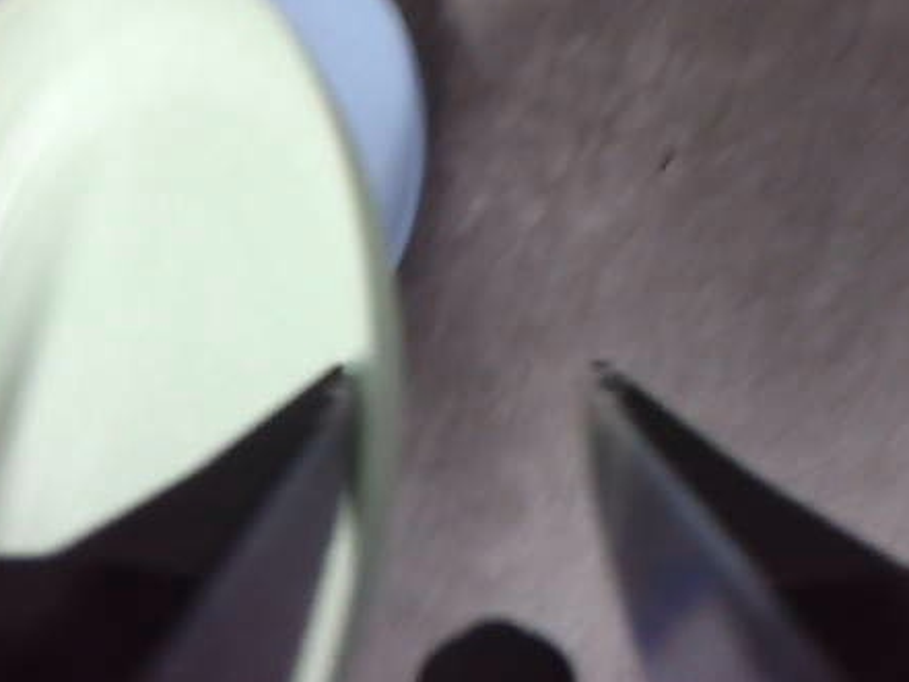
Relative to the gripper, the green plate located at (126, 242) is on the left.
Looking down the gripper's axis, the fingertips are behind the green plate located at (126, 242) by two inches.
